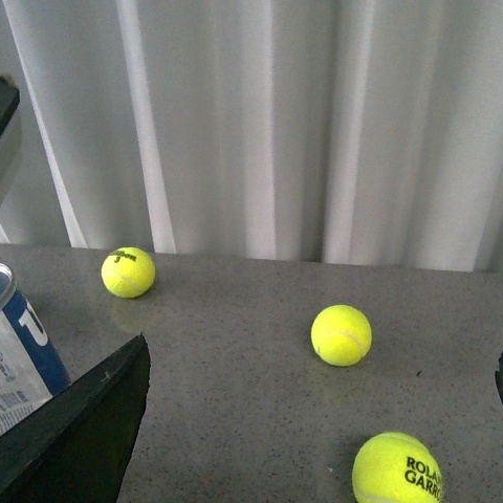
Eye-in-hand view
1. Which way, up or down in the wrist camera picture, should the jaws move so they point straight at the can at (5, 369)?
down
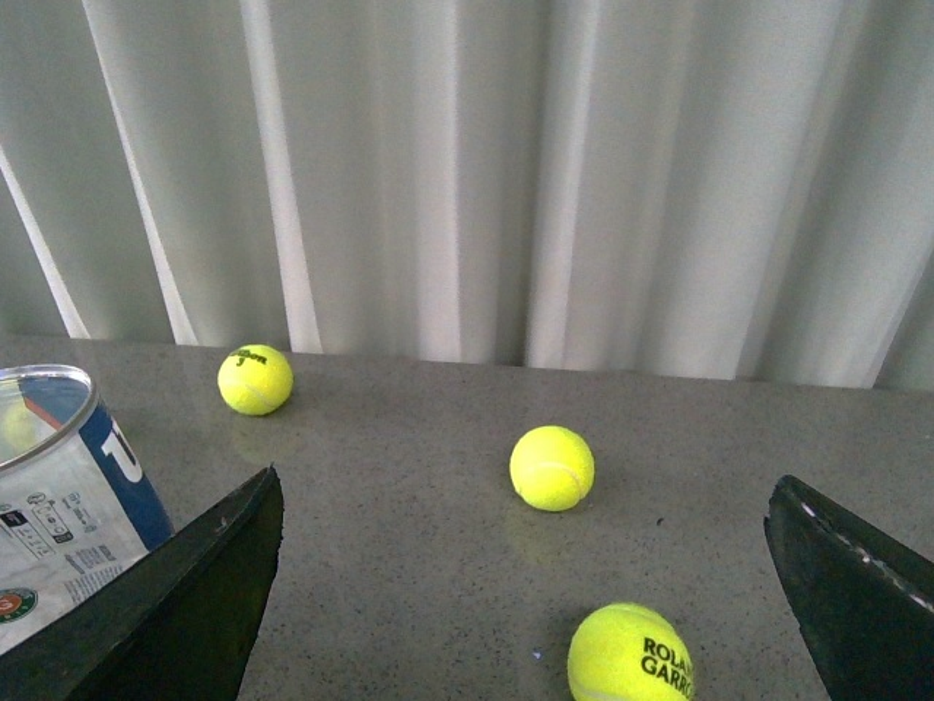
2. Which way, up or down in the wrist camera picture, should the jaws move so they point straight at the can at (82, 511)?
down
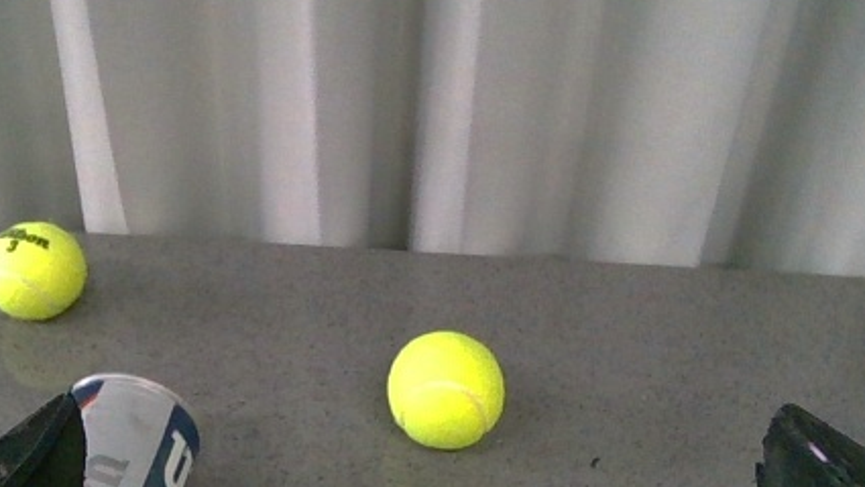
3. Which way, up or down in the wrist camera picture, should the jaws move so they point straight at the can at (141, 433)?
down
